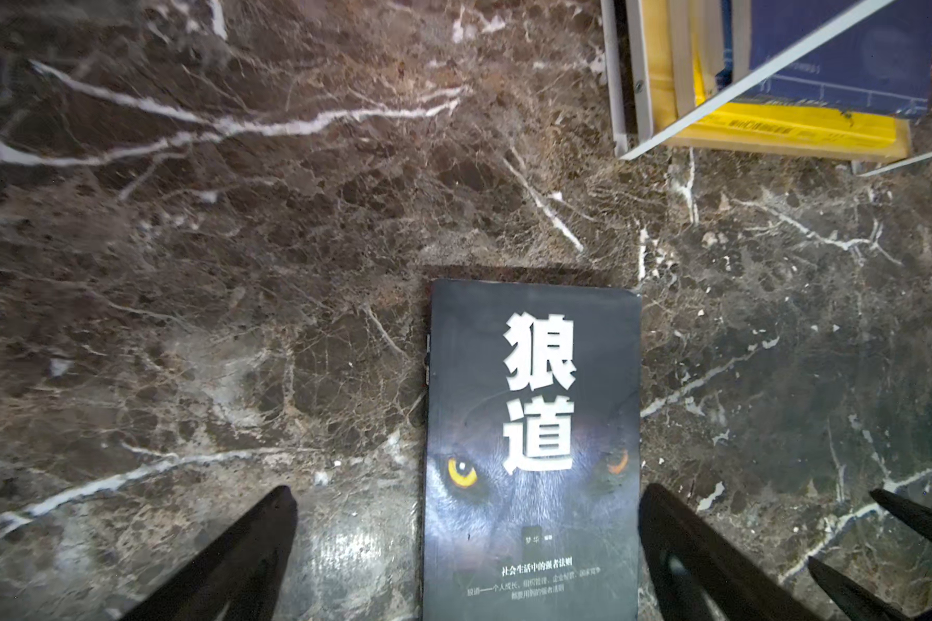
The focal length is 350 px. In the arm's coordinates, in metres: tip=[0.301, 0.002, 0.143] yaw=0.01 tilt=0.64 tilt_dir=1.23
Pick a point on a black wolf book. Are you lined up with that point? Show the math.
Black wolf book: at (532, 444)
Where the gripper would land if it went straight down: (408, 419)
Gap right in the picture ≈ 0.078 m
Gap up in the picture ≈ -0.017 m
Picture right, in the arm's axes = (cos(yaw), sin(yaw)) = (cos(0.01), sin(0.01)) = (1.000, 0.010)
Picture up, in the arm's axes = (-sin(yaw), cos(yaw)) = (-0.010, 1.000)
Move = gap right × picture right + gap up × picture up = 0.078 × (1.000, 0.010) + (-0.017) × (-0.010, 1.000) = (0.078, -0.016) m
Goal = tip + move = (0.301, 0.002) + (0.078, -0.016) = (0.379, -0.014) m
Length of the move = √(0.078² + (-0.016)²) = 0.080 m
Lined up (within 0.02 m)? 0.080 ≥ 0.02, so no
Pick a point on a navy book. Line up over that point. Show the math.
Navy book: at (866, 72)
Where the gripper would land if it went straight down: (408, 419)
Gap right in the picture ≈ 0.306 m
Gap up in the picture ≈ 0.218 m
Picture right, in the arm's axes = (cos(yaw), sin(yaw)) = (cos(0.01), sin(0.01)) = (1.000, 0.010)
Picture up, in the arm's axes = (-sin(yaw), cos(yaw)) = (-0.010, 1.000)
Move = gap right × picture right + gap up × picture up = 0.306 × (1.000, 0.010) + 0.218 × (-0.010, 1.000) = (0.304, 0.221) m
Goal = tip + move = (0.301, 0.002) + (0.304, 0.221) = (0.605, 0.223) m
Length of the move = √(0.304² + 0.221²) = 0.376 m
Lined up before the move (within 0.02 m)? 0.376 ≥ 0.02, so no
